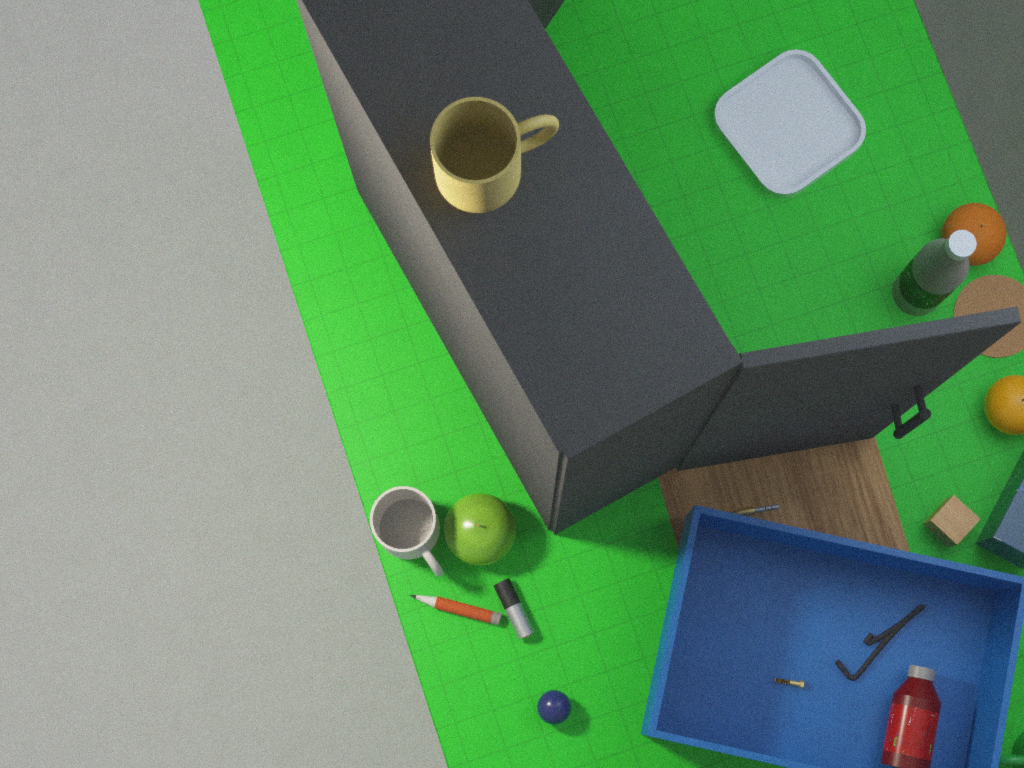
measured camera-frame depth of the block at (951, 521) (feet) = 7
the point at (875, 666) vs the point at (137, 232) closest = point at (875, 666)
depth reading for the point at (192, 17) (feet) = 10
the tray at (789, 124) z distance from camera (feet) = 7
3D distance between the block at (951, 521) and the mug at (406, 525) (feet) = 2
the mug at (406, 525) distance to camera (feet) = 7
